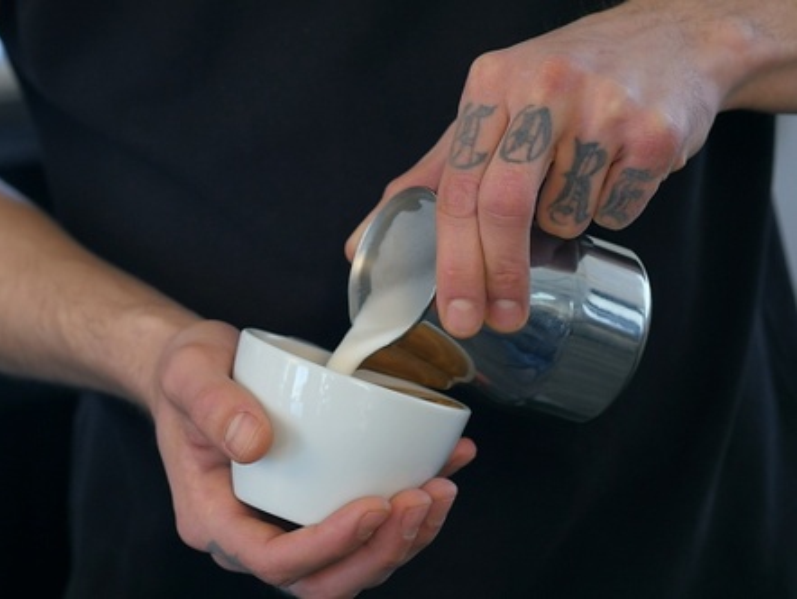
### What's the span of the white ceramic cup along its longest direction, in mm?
84 millimetres.

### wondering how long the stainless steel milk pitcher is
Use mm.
118 millimetres.

